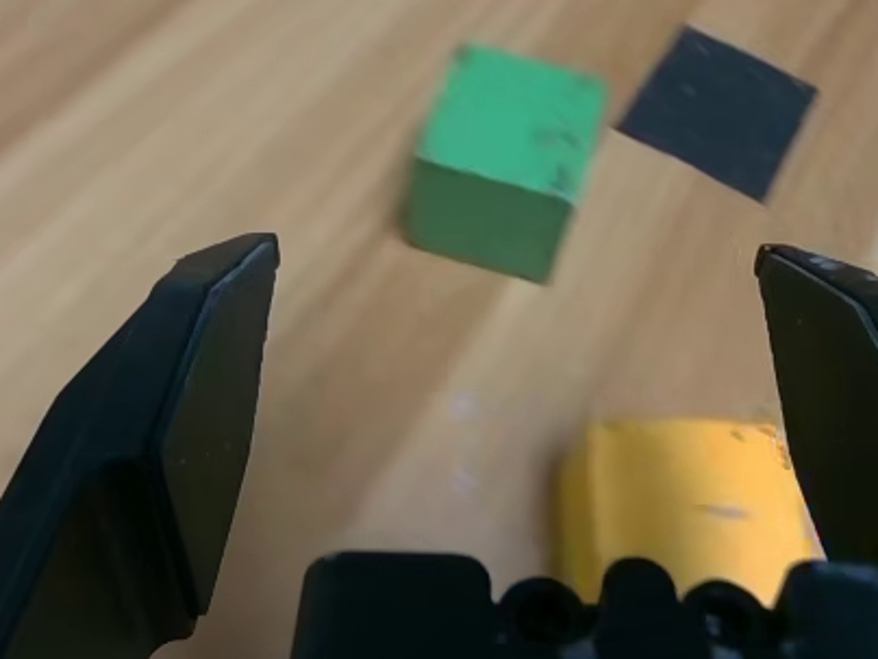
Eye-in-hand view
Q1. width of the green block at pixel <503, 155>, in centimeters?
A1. Close to 3.8 cm.

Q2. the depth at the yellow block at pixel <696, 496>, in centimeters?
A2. Looks like 15.9 cm.

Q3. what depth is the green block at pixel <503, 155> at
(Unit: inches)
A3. Its depth is about 7.8 in.

